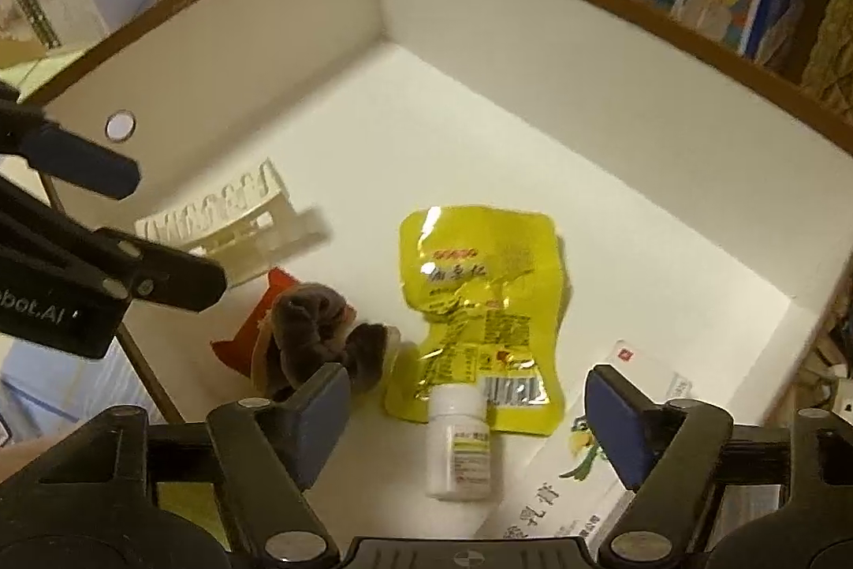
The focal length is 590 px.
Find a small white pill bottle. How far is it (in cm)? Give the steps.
Pixel: (458, 435)
Edges: (426, 441), (489, 441)
Size in the image = 489 - 426 = 63 px
Physical size ≈ 2.6 cm
Distance = focal length × physical size / size in the image = 590 × 2.6 / 63 = 24.3 cm
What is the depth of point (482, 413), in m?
0.24
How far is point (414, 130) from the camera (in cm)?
36.7
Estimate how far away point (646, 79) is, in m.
0.27
